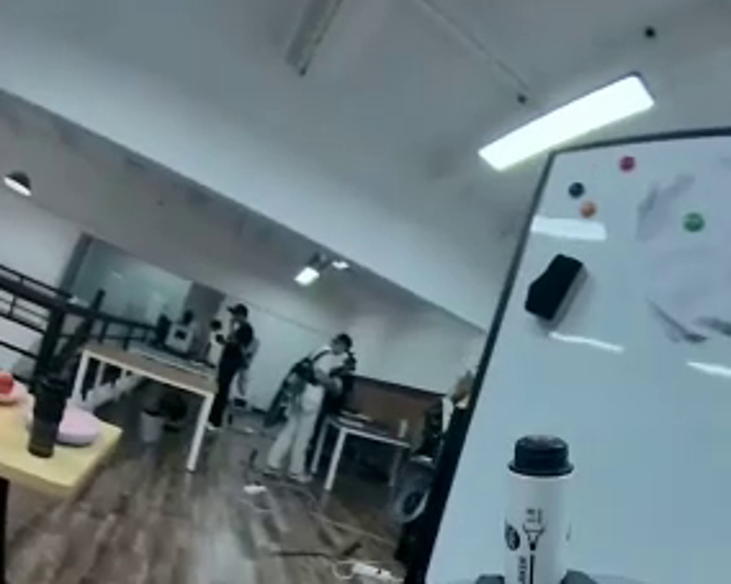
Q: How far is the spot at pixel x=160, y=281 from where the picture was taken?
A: About 478.3 centimetres.
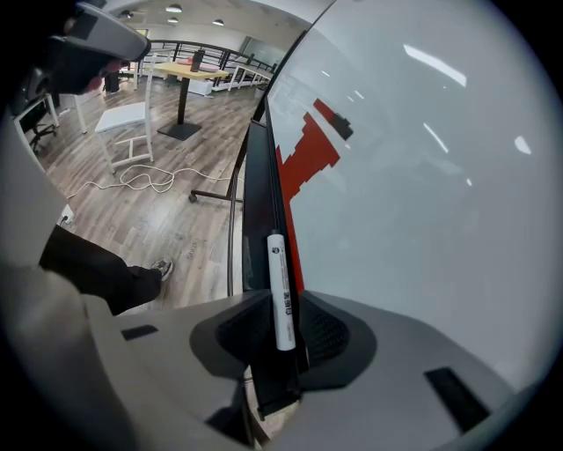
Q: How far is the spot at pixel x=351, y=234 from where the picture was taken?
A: About 8.3 centimetres.
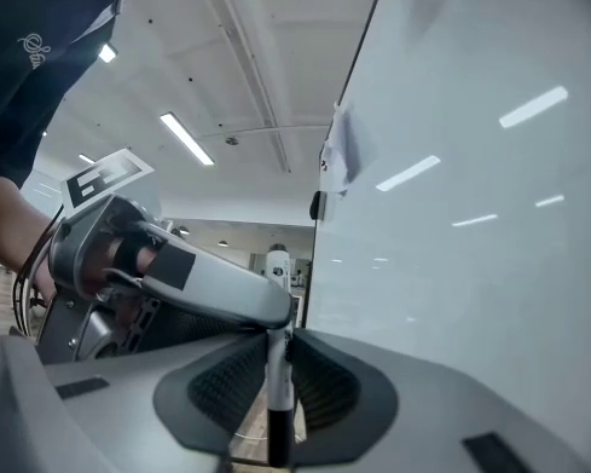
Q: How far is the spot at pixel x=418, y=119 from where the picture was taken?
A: About 19.1 centimetres.
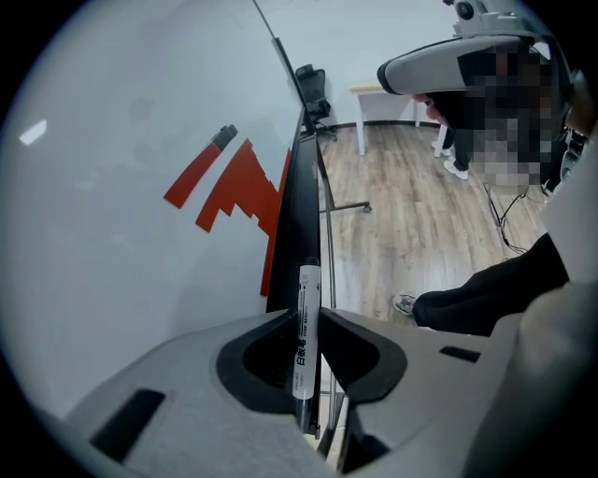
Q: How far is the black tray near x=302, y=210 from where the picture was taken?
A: About 16.7 centimetres.
